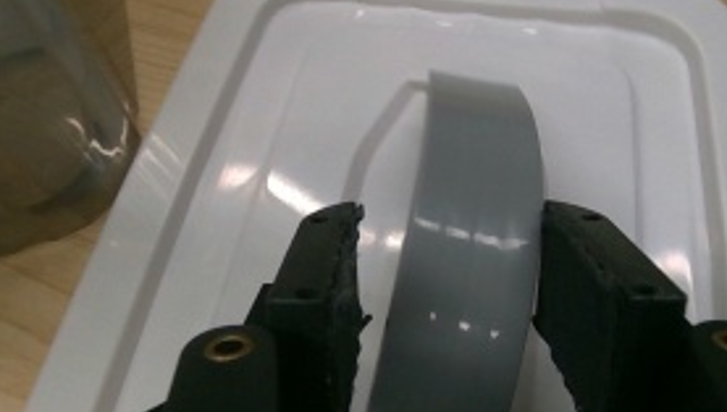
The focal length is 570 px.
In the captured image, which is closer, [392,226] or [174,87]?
[392,226]

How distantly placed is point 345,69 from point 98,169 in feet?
0.262

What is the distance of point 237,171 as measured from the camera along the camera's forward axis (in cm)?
16.9

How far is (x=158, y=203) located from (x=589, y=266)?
0.417ft

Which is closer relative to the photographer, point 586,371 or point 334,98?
point 586,371

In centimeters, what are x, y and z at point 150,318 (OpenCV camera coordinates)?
(-5.5, 2.9, 15.2)

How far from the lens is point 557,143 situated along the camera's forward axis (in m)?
0.166

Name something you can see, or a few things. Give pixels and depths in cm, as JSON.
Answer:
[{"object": "grey arched handle", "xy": [465, 258], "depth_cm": 9.0}]

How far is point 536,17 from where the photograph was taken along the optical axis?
0.187 m

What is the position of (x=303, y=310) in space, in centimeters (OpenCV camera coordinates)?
(-0.7, 1.3, 7.2)

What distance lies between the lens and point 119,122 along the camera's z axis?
0.590 feet

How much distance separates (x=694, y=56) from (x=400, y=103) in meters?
0.095

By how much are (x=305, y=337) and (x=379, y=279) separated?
0.242 ft

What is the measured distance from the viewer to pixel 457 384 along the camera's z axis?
0.084 metres

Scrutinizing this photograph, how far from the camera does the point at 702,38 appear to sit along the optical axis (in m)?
0.177

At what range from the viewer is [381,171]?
165 millimetres

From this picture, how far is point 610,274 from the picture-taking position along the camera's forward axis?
7.2 cm

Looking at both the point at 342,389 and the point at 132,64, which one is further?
the point at 132,64
